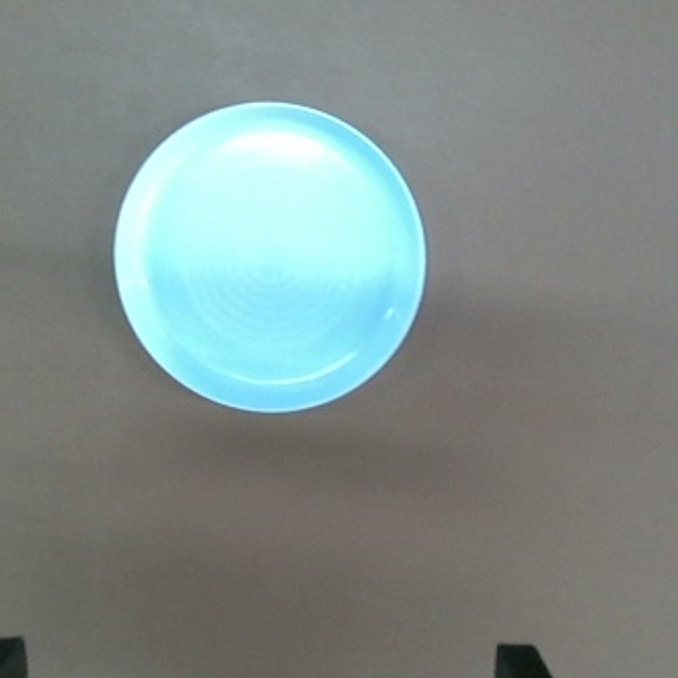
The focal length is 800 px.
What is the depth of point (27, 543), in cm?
53.9
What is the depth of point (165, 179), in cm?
47.4
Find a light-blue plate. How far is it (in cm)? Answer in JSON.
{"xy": [268, 229], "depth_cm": 48.6}
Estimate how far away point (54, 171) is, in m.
0.48
